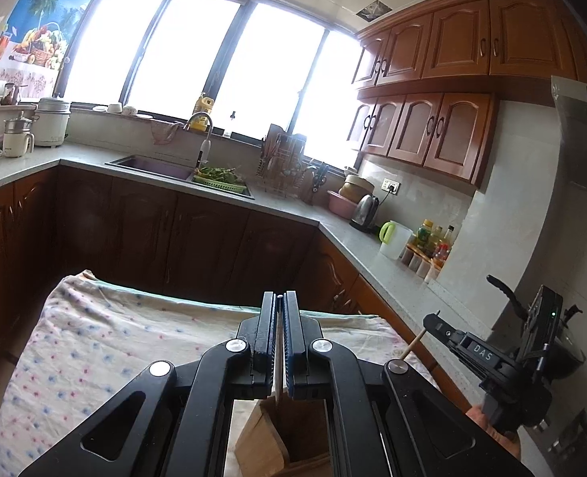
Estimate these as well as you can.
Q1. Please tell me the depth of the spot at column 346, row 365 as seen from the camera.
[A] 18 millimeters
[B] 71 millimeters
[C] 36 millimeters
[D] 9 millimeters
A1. [B]

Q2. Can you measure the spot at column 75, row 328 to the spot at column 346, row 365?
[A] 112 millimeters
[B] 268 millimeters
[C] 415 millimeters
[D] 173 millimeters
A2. [C]

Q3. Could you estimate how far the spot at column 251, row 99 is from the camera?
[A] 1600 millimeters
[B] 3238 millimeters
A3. [A]

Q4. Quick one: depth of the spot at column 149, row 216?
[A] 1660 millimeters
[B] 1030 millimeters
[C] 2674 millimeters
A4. [B]

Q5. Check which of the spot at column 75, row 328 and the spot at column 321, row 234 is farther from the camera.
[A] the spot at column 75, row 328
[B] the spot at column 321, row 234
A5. [B]

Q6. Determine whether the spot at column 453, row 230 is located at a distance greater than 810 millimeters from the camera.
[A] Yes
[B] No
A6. [A]

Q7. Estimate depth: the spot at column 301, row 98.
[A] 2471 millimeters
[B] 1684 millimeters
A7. [B]

